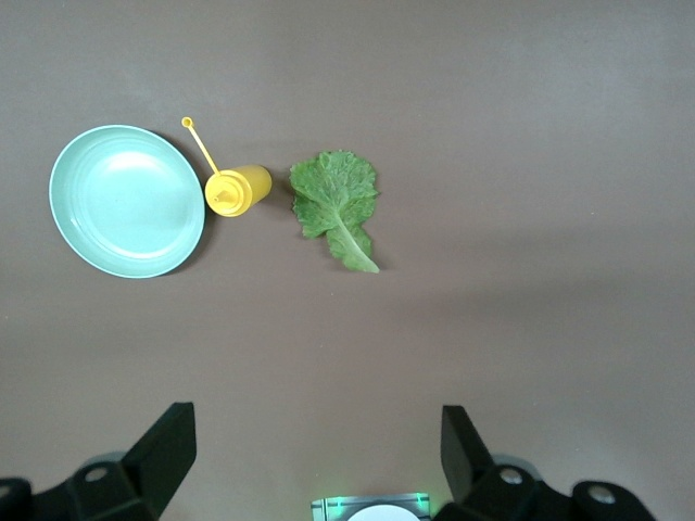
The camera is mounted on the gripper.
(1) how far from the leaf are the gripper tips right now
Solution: It measures 41.2 centimetres.
